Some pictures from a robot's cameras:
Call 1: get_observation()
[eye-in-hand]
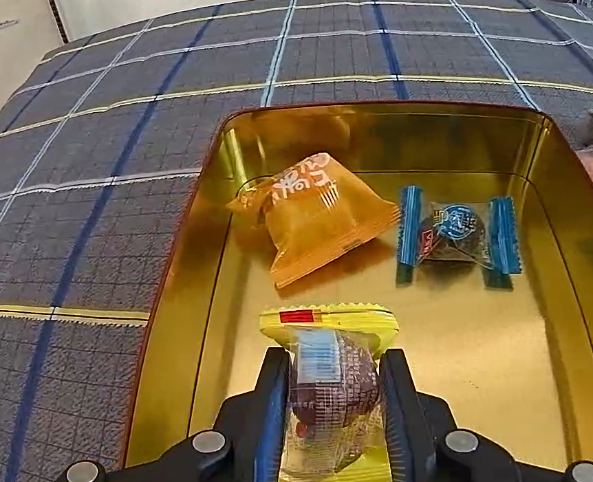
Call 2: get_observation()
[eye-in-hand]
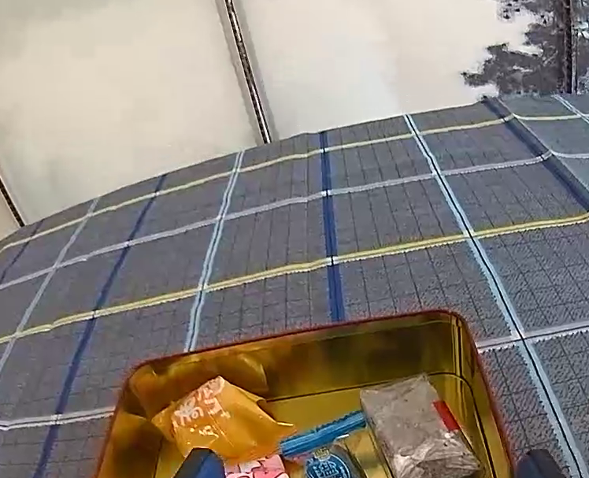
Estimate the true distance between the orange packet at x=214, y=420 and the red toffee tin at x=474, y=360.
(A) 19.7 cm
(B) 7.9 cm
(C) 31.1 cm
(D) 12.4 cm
(D) 12.4 cm
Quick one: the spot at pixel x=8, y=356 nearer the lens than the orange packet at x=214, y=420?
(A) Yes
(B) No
(B) No
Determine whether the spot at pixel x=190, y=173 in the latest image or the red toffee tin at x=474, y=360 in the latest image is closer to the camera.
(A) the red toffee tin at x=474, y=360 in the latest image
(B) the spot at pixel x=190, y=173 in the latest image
(A) the red toffee tin at x=474, y=360 in the latest image
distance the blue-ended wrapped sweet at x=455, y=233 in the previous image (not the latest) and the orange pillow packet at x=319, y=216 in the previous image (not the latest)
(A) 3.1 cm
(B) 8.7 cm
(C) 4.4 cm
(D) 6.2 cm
(D) 6.2 cm
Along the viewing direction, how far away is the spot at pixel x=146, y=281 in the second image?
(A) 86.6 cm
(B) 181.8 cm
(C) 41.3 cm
(C) 41.3 cm
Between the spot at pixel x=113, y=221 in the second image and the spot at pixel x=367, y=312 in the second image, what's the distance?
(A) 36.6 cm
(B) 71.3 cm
(A) 36.6 cm
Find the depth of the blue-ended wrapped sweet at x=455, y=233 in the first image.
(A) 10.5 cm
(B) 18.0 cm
(B) 18.0 cm
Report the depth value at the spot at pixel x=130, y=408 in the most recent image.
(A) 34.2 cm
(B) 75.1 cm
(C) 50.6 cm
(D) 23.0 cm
(D) 23.0 cm
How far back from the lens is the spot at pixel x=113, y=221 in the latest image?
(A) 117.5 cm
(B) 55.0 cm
(B) 55.0 cm
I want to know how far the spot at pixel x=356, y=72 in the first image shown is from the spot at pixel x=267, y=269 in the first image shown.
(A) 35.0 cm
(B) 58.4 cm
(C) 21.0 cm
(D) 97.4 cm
(C) 21.0 cm
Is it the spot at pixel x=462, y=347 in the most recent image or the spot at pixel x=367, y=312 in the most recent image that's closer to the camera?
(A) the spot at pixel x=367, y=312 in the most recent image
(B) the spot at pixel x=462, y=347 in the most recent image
(B) the spot at pixel x=462, y=347 in the most recent image
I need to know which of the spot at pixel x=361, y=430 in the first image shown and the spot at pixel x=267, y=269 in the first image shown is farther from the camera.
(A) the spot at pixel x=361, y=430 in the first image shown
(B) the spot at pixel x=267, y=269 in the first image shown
(B) the spot at pixel x=267, y=269 in the first image shown
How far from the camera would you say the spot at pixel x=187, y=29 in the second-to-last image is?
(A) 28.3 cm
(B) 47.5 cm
(B) 47.5 cm
